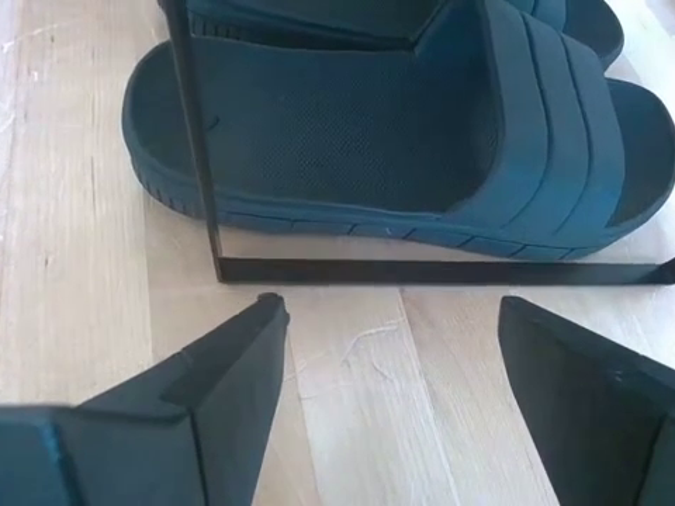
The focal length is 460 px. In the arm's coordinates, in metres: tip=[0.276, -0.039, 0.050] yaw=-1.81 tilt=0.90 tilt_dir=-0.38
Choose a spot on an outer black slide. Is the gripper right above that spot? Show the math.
Outer black slide: pixel (436, 127)
Where the gripper would land: (348, 394)
Gap right in the image ≈ 0.036 m
Gap up in the image ≈ 0.115 m
Image right, in the arm's axes = (cos(yaw), sin(yaw)) = (cos(-1.81), sin(-1.81)) = (-0.237, -0.972)
Image up, in the arm's axes = (-sin(yaw), cos(yaw)) = (0.972, -0.237)
Move = gap right × image right + gap up × image up = 0.036 × (-0.237, -0.972) + 0.115 × (0.972, -0.237) = (0.103, -0.062) m
Goal = tip + move = (0.276, -0.039) + (0.103, -0.062) = (0.379, -0.101) m
Length of the move = √(0.103² + (-0.062)²) = 0.120 m
Lined up (within 0.02 m)? 0.120 ≥ 0.02, so no
